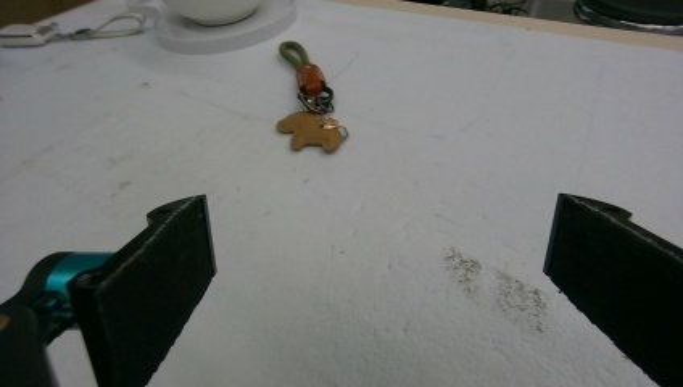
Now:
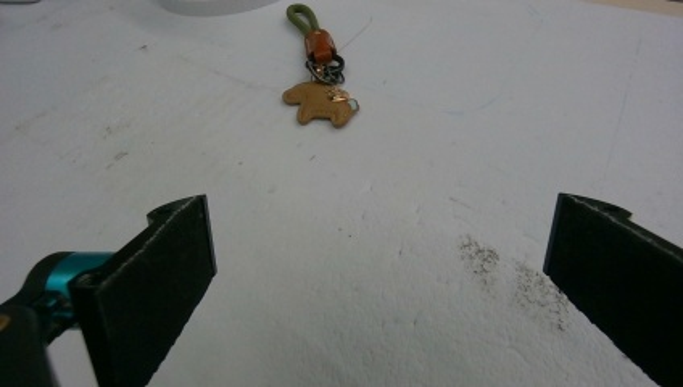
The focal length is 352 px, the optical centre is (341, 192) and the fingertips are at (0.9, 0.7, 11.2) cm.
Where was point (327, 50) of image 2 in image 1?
[317, 83]
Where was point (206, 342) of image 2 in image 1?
[207, 356]
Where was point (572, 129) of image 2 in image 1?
[545, 148]
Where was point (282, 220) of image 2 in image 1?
[278, 239]
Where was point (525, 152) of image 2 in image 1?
[503, 170]
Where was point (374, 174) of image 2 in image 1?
[363, 195]
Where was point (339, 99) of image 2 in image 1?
[329, 126]
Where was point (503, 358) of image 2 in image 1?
[487, 360]
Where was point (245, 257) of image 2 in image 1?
[244, 275]
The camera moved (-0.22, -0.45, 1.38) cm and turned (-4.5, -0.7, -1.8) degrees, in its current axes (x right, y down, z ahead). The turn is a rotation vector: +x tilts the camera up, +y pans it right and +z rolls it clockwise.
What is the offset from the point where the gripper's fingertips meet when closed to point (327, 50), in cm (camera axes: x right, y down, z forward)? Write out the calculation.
Match in image 1: (317, 83)
Lens distortion: small
Corrected for the turn = (317, 83) rotated by (4.5, 0.7, 1.8) degrees = (325, 51)
Disparity in x = 325 − 327 = -2 px, too small to triangulate
Estimated depth ≈ 26.7 cm
Right of the camera = (x − centre x) × depth ÷ focal length = (327 − 341) × 26.7 ÷ 352 = -1.1 cm
Down from the camera = (y − centre y) × depth ÷ focal length = (50 − 192) × 26.7 ÷ 352 = -10.8 cm
Offset = (right, down, depth) − fingertips = (-1.1, -10.8, 26.7) − (0.9, 0.7, 11.2) = (-2.0, -11.5, 15.5) cm
If I closed now, would that point be between the fingertips? no
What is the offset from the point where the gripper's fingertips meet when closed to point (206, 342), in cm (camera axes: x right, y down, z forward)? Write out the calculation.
Match in image 1: (207, 356)
Lens distortion: small
Corrected for the turn = (207, 356) rotated by (4.5, 0.7, 1.8) degrees = (212, 319)
Disparity in y = 319 − 342 = -23 px
Pixels from centre = 319 − 192 = 127 px
Depth = (focal length × move down − pixels from centre × move ahead) ÷ disparity = (352 × (-0.45) − 127 × 1.38) ÷ (-23) = (-158.4 − 175.26) ÷ (-23) = -333.66 ÷ (-23) = 14.5 cm
Right of the camera = (x − centre x) × depth ÷ focal length = (206 − 341) × 14.5 ÷ 352 = -5.6 cm
Down from the camera = (y − centre y) × depth ÷ focal length = (342 − 192) × 14.5 ÷ 352 = 6.2 cm
Offset = (right, down, depth) − fingertips = (-5.6, 6.2, 14.5) − (0.9, 0.7, 11.2) = (-6.5, 5.5, 3.3) cm
If I closed now, would that point be between the fingertips? no
